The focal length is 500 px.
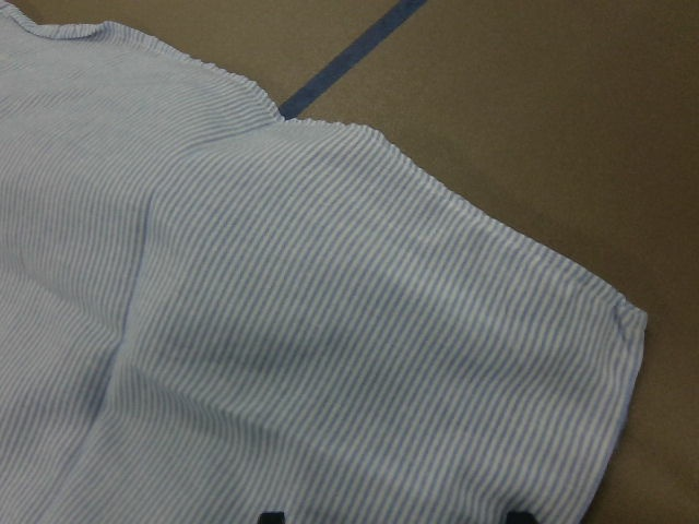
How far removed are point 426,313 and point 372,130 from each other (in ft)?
0.24

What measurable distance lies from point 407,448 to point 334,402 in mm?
26

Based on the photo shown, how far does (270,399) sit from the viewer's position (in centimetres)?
16.2

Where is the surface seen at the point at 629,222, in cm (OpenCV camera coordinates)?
(9.4, -1.3, 17.0)

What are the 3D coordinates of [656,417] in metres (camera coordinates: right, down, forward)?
(0.091, 0.047, 0.149)

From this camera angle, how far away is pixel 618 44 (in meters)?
0.19

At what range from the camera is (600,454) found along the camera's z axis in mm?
146

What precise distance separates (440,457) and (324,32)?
185 millimetres

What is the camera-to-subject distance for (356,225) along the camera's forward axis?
0.17 meters

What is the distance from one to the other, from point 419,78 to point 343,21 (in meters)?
0.05

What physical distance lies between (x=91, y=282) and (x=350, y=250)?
0.338 feet

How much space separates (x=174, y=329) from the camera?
0.544ft

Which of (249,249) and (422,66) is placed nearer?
(249,249)

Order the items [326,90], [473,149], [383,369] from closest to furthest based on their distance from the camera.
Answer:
[383,369]
[473,149]
[326,90]

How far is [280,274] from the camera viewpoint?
16.0 cm

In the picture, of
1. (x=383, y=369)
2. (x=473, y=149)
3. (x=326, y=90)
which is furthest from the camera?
(x=326, y=90)

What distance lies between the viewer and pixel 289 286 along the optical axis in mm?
160

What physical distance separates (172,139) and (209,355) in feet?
0.27

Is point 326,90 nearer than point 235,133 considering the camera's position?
No

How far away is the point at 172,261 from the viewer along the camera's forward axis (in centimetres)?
16.9

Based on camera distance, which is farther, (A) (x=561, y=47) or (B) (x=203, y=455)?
(A) (x=561, y=47)

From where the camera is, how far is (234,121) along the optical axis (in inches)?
7.90

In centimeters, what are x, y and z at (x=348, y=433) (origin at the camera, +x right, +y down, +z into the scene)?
(-0.1, 5.4, 15.6)
